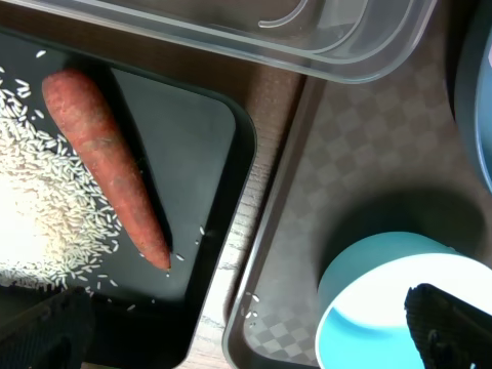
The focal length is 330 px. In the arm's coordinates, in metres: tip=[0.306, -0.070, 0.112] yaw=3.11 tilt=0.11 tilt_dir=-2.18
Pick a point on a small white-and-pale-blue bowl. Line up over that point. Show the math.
Small white-and-pale-blue bowl: pixel (396, 260)
Going straight down, the gripper lands at: (235, 178)
Offset right in the image ≈ 0.087 m
Offset up in the image ≈ -0.037 m
Image right, in the arm's axes = (cos(yaw), sin(yaw)) = (cos(3.11), sin(3.11)) = (-1.000, 0.032)
Image up, in the arm's axes = (-sin(yaw), cos(yaw)) = (-0.032, -1.000)
Move = offset right * image right + offset up * image up = 0.087 * (-1.000, 0.032) + (-0.037) * (-0.032, -1.000) = (-0.086, 0.040) m
New position = tip + move = (0.306, -0.070) + (-0.086, 0.040) = (0.220, -0.030) m
Distance to move = sqrt((-0.086)^2 + 0.040^2) = 0.095 m
Lined up already (within 0.02 m)? 0.095 >= 0.02, so no
